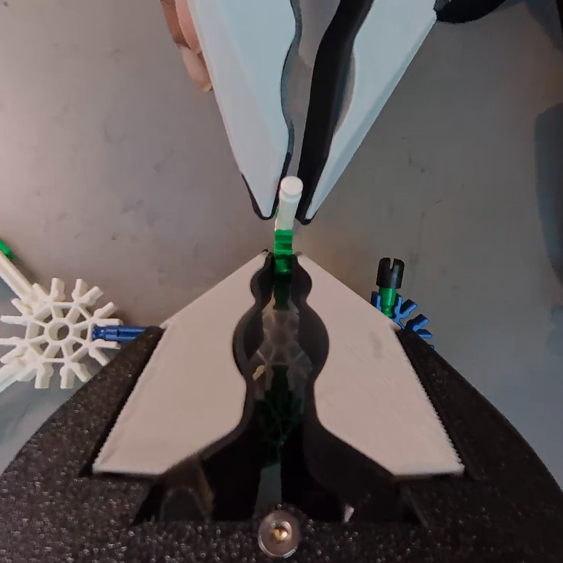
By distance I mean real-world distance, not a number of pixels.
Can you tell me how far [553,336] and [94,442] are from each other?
19.8 centimetres

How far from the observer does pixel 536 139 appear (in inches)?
8.49

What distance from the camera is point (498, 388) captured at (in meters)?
0.164

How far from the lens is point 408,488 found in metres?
0.060

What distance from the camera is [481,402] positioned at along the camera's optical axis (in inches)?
2.97

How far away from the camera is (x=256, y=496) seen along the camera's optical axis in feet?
0.434

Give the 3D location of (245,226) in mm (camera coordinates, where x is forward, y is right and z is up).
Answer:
(165, -16, 23)

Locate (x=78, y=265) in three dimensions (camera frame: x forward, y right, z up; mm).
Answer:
(147, -78, 6)

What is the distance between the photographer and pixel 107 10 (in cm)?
18.6

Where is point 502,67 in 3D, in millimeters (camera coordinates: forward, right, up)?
(228, 132, 127)

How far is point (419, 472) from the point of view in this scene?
0.063 metres

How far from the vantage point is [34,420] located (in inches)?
5.03

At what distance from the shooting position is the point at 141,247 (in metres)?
0.154
